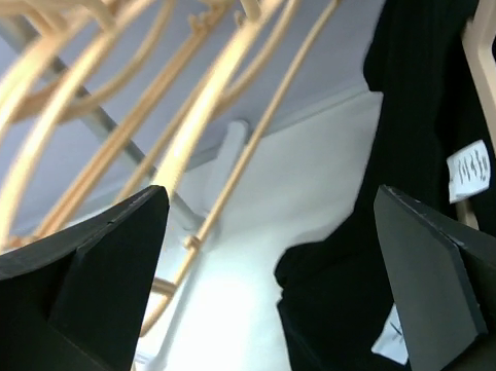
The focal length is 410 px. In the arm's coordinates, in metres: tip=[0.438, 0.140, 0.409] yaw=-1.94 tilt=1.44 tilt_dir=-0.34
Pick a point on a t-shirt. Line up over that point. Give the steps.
T-shirt: at (338, 299)
Where the gripper would land: (333, 320)
Offset right in the picture ≈ 0.005 m
Offset up in the picture ≈ 0.019 m
Picture right, in the arm's axes = (cos(yaw), sin(yaw)) = (cos(-1.94), sin(-1.94)) = (-0.361, -0.933)
Picture up, in the arm's axes = (-sin(yaw), cos(yaw)) = (0.933, -0.361)
Move = offset right × picture right + offset up × picture up = 0.005 × (-0.361, -0.933) + 0.019 × (0.933, -0.361) = (0.016, -0.012) m
Goal = tip + move = (0.438, 0.140) + (0.016, -0.012) = (0.454, 0.128) m
Length of the move = √(0.016² + (-0.012)²) = 0.02000 m
Lined up before the move (within 0.02 m)? 0.02000 ≥ 0.02, so no
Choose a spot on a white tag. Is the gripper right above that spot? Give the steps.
White tag: at (468, 164)
Where the gripper would land: (333, 320)
Offset right in the picture ≈ 0.101 m
Offset up in the picture ≈ 0.056 m
Picture right, in the arm's axes = (cos(yaw), sin(yaw)) = (cos(-1.94), sin(-1.94)) = (-0.361, -0.933)
Picture up, in the arm's axes = (-sin(yaw), cos(yaw)) = (0.933, -0.361)
Move = offset right × picture right + offset up × picture up = 0.101 × (-0.361, -0.933) + 0.056 × (0.933, -0.361) = (0.016, -0.114) m
Goal = tip + move = (0.438, 0.140) + (0.016, -0.114) = (0.454, 0.026) m
Length of the move = √(0.016² + (-0.114)²) = 0.115 m
Lined up (within 0.02 m)? 0.115 ≥ 0.02, so no
